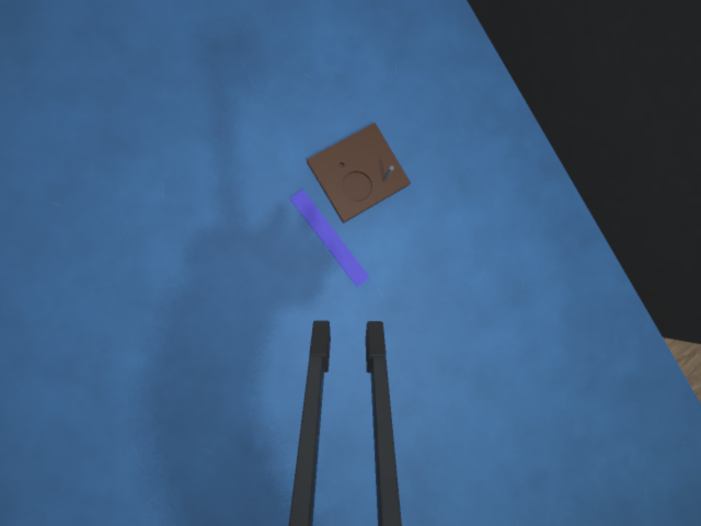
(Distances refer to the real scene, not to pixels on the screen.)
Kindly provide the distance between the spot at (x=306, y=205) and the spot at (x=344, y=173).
~5.4 cm
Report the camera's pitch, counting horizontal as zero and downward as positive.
~83°
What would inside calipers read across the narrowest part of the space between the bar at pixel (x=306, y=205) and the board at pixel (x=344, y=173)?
~1.3 cm
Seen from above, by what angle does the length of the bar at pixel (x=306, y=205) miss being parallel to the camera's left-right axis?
~53°
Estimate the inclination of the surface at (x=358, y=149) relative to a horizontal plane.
~0°
